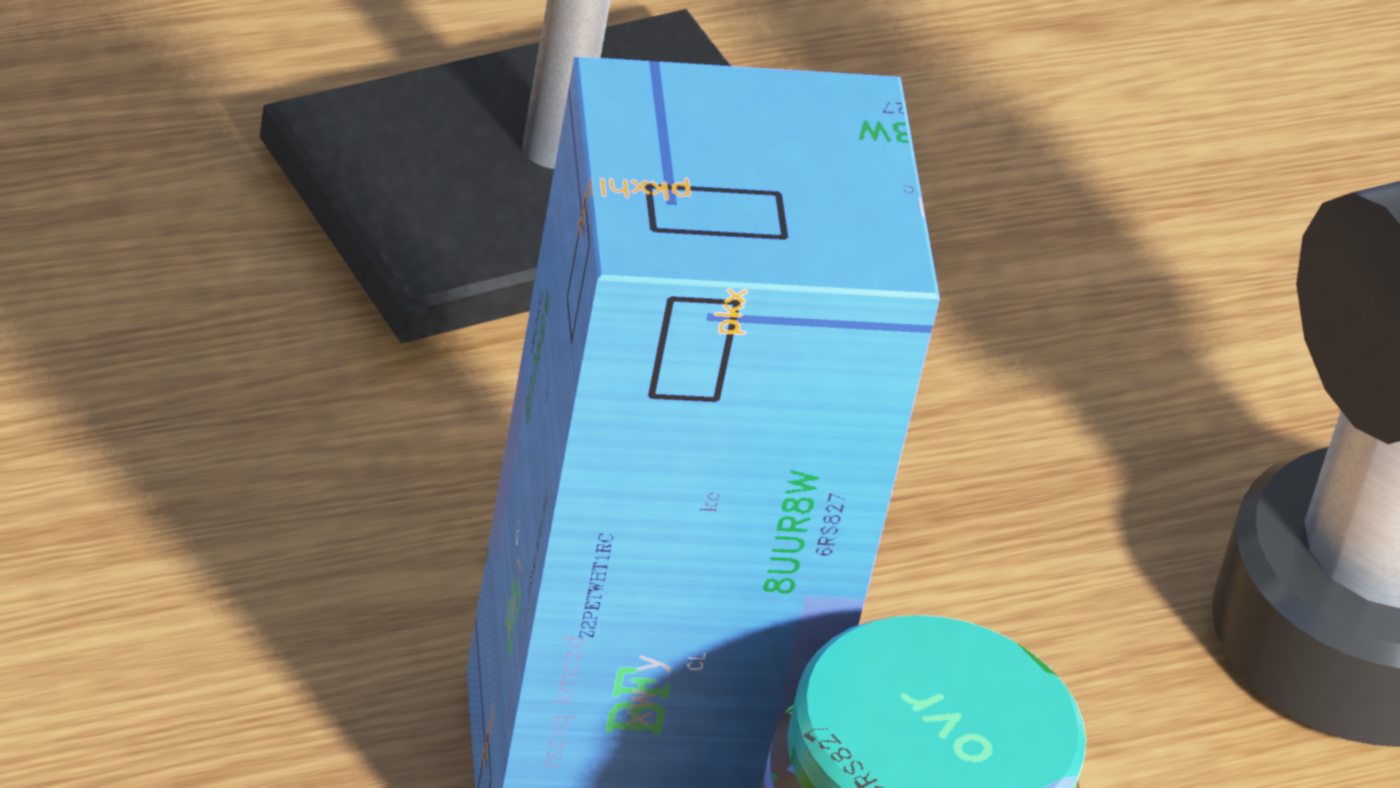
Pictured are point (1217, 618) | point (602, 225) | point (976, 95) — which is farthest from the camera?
point (976, 95)

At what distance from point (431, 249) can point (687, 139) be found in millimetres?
239

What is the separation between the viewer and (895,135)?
43.01 inches

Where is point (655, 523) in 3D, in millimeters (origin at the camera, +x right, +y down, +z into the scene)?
(-9, 28, 1095)

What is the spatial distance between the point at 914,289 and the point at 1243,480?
27.9 cm

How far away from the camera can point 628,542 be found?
1.098 m

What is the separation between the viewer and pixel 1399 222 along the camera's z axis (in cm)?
116.6

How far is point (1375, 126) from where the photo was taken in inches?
56.30

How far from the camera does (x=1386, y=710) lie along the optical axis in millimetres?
1239

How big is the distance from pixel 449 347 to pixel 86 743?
16.8 cm

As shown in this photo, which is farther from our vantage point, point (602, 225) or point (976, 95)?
point (976, 95)

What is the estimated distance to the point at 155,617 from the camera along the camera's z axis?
1.222 meters

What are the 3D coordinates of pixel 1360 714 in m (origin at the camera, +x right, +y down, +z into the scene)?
(0.159, 0.077, 1.241)

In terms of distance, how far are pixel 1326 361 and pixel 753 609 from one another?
0.560 ft

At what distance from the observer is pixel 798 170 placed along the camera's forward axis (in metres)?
1.079

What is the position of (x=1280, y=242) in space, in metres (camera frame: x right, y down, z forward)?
(0.156, -0.041, 1.387)

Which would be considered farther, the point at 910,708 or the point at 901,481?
the point at 901,481

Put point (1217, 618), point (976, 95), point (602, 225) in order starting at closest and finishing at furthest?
1. point (602, 225)
2. point (1217, 618)
3. point (976, 95)

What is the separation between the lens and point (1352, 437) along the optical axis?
1.221 metres

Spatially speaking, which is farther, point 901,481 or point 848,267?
point 901,481

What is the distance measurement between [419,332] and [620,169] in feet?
0.787

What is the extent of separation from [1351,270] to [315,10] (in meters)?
0.338

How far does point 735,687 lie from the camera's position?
3.715ft
